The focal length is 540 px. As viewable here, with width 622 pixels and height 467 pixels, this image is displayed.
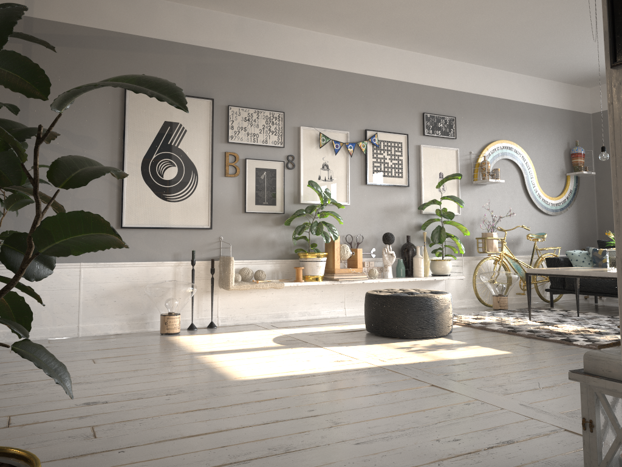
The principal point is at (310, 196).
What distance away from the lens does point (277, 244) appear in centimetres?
531

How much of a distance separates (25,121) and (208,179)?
1.58 metres

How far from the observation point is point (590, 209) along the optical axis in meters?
7.60

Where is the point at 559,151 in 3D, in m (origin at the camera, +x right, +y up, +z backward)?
(3.43, 0.63, -7.40)

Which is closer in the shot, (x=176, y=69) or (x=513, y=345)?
(x=513, y=345)

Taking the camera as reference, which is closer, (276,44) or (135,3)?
(135,3)

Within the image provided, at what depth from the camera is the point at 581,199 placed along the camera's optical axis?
24.7 feet

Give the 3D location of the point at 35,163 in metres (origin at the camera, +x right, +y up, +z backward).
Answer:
(-0.53, 0.06, -1.03)

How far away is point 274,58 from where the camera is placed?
547 cm

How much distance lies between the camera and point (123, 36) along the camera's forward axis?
4782 mm

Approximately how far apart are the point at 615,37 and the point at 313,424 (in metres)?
1.75

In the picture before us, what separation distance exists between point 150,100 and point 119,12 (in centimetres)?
82

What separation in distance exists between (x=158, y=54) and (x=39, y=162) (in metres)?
1.41

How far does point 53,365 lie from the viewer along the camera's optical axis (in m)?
1.05

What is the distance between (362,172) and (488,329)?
2.11 meters

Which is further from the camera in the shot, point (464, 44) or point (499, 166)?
point (499, 166)

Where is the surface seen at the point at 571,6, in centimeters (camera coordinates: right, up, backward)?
(250, 182, -514)

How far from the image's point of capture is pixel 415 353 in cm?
364

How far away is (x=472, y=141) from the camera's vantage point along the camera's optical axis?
21.8 ft

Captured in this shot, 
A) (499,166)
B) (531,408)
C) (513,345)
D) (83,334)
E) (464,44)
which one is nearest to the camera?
(531,408)

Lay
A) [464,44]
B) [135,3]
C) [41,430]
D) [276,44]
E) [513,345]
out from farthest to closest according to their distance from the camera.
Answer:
[464,44]
[276,44]
[135,3]
[513,345]
[41,430]

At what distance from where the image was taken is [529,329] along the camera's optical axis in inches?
179

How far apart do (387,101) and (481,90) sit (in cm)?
151
